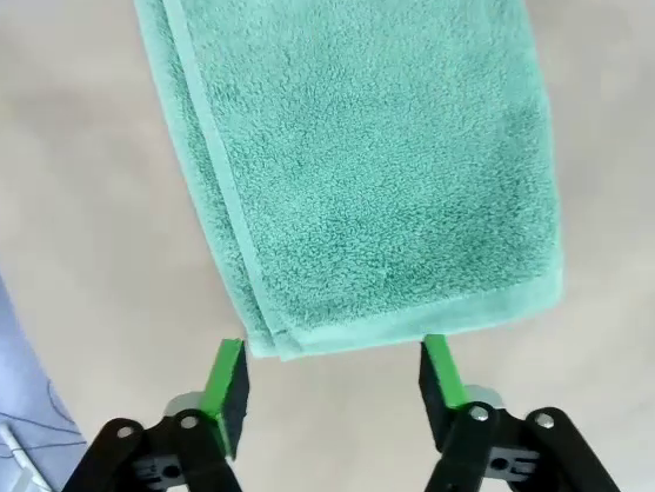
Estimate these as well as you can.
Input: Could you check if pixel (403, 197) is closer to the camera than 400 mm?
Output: Yes.
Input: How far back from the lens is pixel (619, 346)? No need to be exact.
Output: 253 mm.
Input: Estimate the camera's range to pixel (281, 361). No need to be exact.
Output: 232 mm.
